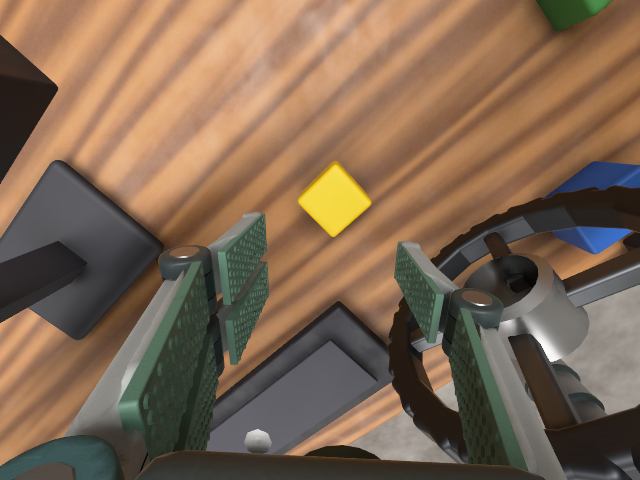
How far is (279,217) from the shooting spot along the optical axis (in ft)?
1.219

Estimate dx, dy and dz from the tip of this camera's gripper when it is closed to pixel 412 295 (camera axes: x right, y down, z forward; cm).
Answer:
(4.3, 1.1, -1.7)

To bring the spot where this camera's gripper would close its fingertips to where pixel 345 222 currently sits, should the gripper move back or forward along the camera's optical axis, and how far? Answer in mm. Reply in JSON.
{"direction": "forward", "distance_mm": 144}

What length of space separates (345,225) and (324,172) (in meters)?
0.062

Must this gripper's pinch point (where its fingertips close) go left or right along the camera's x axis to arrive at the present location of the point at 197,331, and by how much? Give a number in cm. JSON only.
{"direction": "left", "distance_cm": 4.9}

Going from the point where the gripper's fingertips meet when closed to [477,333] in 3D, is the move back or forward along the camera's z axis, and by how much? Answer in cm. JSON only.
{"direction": "back", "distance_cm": 7.4}

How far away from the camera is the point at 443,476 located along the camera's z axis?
2.1 centimetres

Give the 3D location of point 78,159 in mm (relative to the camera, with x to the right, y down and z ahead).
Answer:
(-296, -99, 355)

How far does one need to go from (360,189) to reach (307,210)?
61 mm

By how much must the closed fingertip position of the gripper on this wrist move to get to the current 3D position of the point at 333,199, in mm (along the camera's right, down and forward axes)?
(8, -62, 136)

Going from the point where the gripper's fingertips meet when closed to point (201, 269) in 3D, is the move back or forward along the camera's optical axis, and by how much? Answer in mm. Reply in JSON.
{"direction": "back", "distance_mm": 65}

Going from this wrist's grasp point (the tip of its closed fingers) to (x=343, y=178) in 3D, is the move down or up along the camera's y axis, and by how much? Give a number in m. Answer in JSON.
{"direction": "up", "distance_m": 0.083}

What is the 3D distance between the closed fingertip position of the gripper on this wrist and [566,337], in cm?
17.5

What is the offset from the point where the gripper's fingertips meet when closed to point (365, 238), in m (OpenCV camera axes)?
(0.052, -0.021, 0.203)

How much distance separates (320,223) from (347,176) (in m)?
0.058

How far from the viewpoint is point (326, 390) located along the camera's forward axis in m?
0.424

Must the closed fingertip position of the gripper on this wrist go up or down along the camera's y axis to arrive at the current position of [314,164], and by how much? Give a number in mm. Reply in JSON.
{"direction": "up", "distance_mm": 109}

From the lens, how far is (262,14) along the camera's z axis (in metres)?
0.299

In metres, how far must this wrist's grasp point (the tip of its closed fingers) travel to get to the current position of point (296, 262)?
0.221

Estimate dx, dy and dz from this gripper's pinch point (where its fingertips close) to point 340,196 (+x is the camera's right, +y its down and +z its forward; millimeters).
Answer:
(15, -65, 135)
